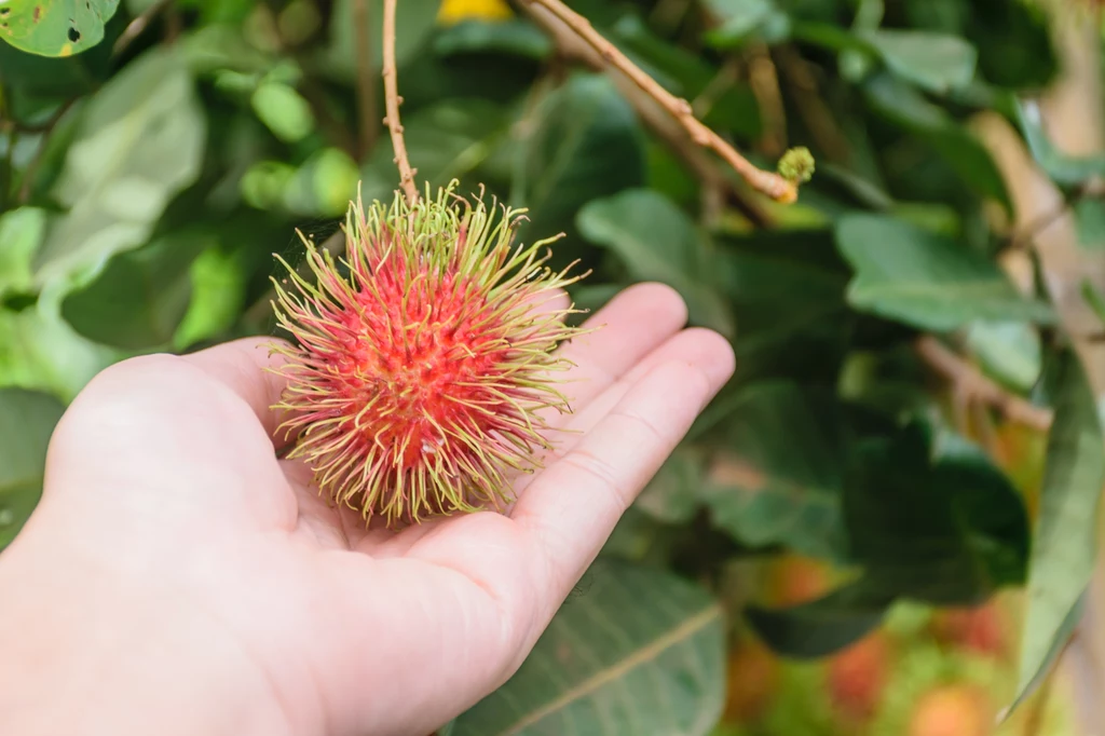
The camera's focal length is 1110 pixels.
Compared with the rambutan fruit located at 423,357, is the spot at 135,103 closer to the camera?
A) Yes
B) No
B)
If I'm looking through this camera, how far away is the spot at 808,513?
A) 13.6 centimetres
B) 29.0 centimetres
B)
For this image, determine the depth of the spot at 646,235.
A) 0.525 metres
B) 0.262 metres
B)
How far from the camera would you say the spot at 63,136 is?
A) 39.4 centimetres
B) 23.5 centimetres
B)
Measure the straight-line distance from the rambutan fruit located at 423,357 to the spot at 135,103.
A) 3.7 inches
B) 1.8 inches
A)
